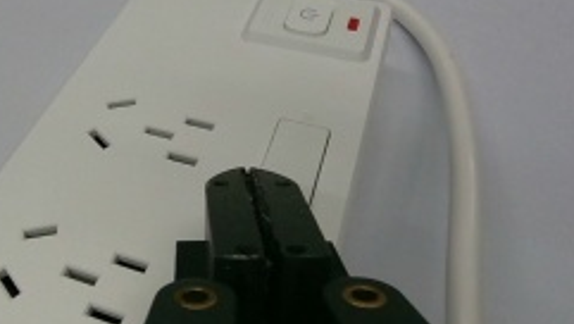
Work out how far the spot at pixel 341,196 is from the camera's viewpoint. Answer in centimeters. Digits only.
12.6
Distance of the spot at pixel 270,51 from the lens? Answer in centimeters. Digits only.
15.8
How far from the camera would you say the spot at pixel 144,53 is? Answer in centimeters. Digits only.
15.3
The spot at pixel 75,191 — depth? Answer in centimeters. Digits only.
11.9
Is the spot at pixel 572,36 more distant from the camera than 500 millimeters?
no
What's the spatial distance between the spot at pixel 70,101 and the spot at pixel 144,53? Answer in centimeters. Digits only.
2.8
